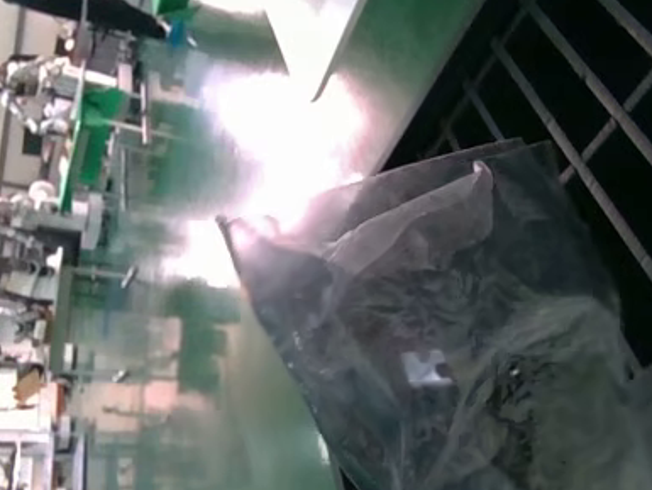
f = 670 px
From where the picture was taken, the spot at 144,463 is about 4.851 metres away.
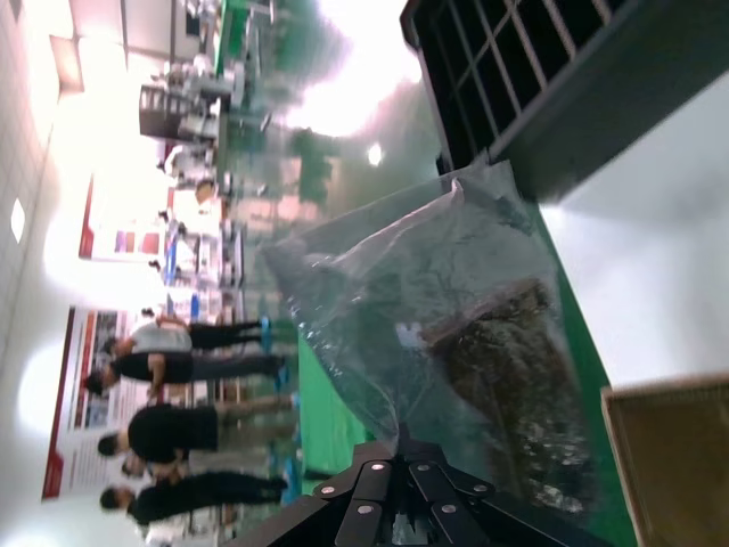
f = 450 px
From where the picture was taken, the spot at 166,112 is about 7.759 metres away.
